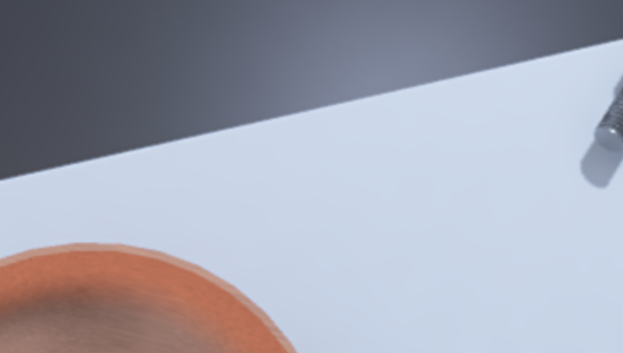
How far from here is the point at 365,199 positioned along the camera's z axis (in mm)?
411

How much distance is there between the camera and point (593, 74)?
0.445 meters

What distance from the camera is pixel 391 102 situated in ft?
1.411

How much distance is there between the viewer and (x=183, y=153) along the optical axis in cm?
41.2

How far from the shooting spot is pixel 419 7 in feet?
4.480

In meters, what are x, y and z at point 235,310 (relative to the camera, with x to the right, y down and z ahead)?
(-0.027, 0.049, 0.354)

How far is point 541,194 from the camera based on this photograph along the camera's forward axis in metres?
0.419

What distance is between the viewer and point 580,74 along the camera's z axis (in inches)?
17.51

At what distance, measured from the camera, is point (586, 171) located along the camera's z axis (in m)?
0.426
